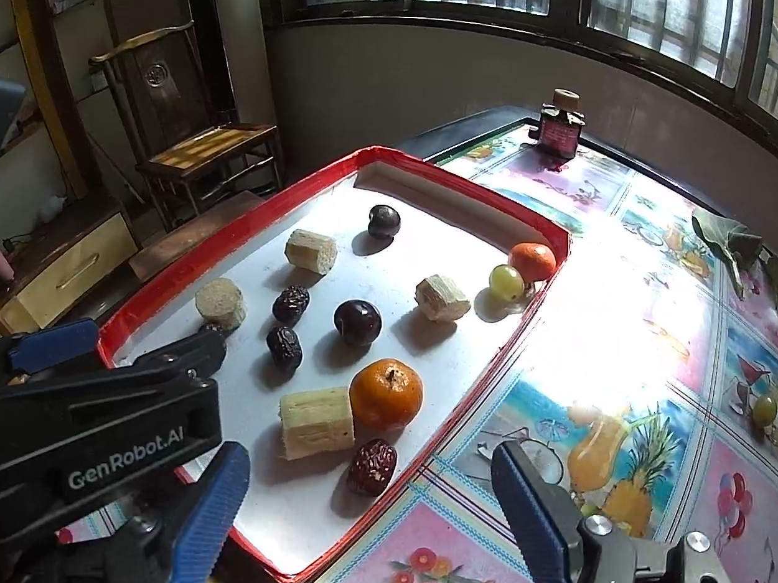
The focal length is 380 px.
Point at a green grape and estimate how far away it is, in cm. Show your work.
Position in the image: (505, 279)
Edge pixels: (494, 267), (519, 299)
Apparent size = √((519 − 494)² + (299 − 267)²) = 41 px
Physical size ≈ 2.7 cm
Depth = focal length × physical size ÷ apparent size = 380 × 2.7 ÷ 41 = 25.0 cm
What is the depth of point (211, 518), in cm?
8.3
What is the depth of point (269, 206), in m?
0.280
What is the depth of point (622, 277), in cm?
27.1
